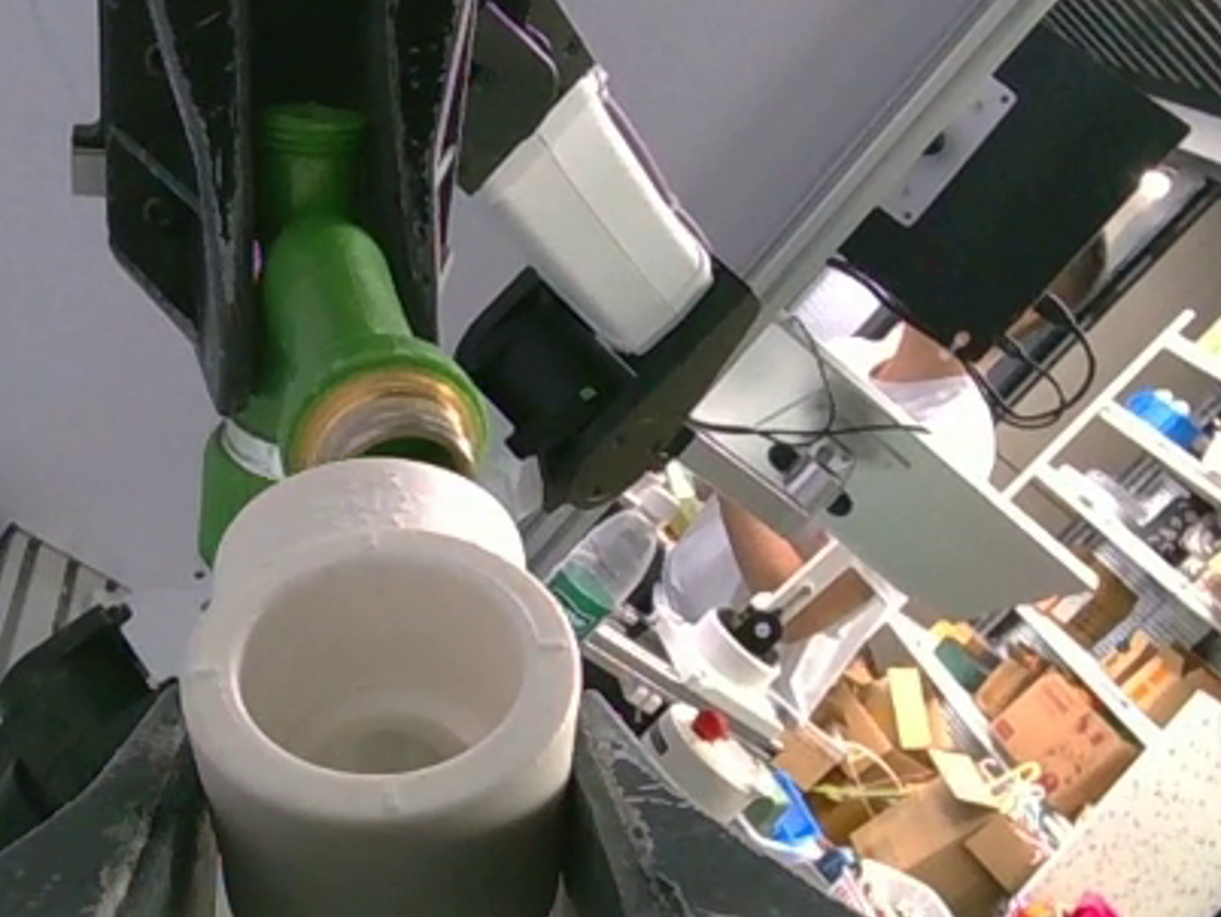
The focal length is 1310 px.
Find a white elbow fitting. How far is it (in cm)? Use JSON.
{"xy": [387, 702], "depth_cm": 12.2}
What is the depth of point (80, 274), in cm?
80.6
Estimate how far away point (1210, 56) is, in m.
4.592
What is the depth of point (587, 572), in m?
1.190
